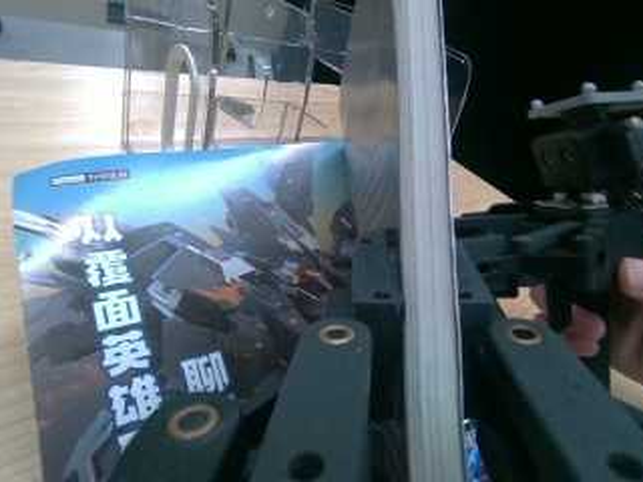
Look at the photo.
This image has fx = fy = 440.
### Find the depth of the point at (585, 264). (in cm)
Roughly 16.7 centimetres from the viewpoint.

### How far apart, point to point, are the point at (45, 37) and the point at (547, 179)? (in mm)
Roughly 2189 millimetres.

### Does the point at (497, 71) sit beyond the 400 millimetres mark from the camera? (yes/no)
yes

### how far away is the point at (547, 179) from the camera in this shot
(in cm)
I'd estimate 23.2 centimetres.

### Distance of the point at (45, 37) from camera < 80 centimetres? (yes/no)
no

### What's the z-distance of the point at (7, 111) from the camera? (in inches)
It's about 14.1 inches away.

